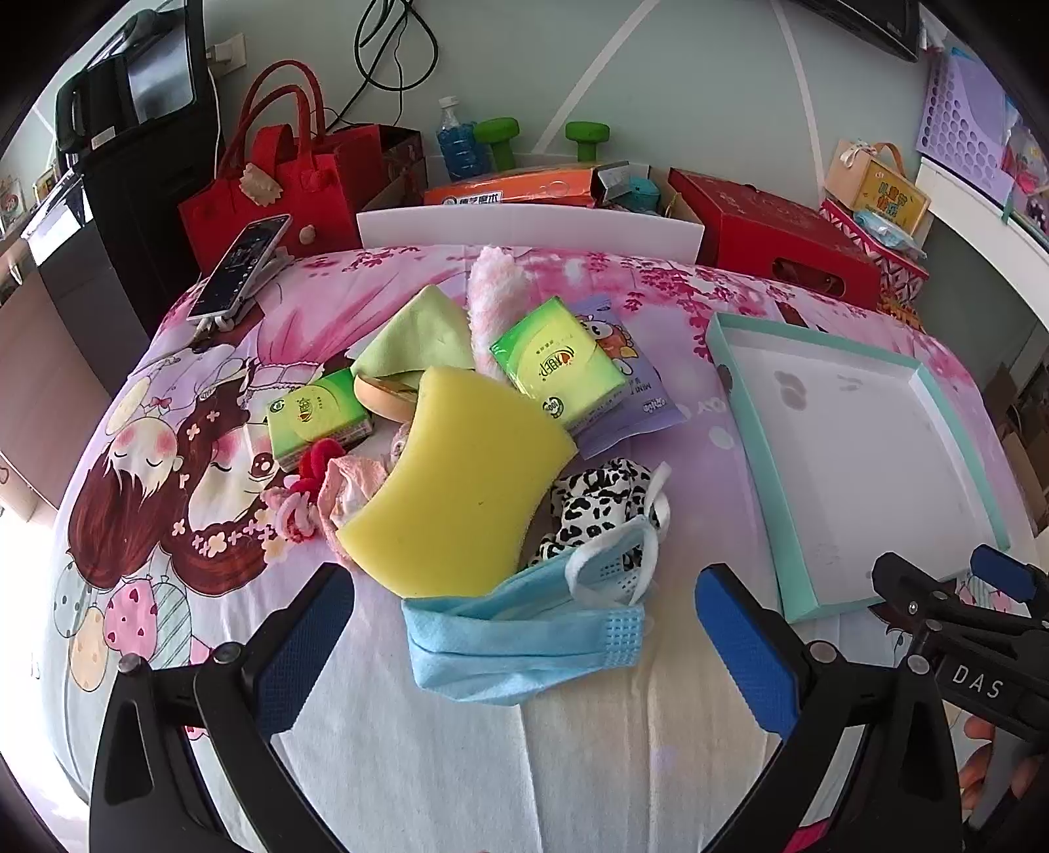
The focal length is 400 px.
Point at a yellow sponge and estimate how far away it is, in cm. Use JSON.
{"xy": [442, 528], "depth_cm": 14.9}
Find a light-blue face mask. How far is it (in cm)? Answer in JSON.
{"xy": [566, 617], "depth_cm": 11.3}
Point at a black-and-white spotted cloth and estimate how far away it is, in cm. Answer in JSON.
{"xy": [591, 502], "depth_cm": 17.0}
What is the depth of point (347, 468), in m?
0.179
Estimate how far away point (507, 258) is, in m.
0.233
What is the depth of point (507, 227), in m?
0.400
